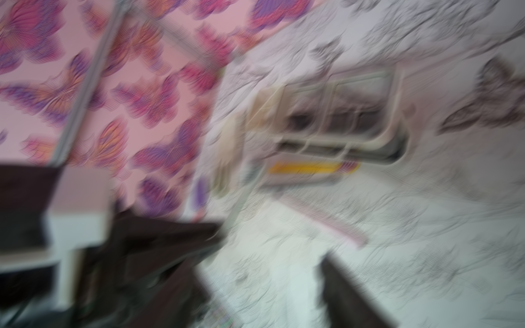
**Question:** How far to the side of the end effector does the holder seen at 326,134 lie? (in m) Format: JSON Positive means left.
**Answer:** {"left_m": -0.085}

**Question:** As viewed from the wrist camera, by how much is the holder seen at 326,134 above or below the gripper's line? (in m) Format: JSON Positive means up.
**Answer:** {"up_m": 0.011}

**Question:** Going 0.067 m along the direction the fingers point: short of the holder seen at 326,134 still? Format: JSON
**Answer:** {"value": true}

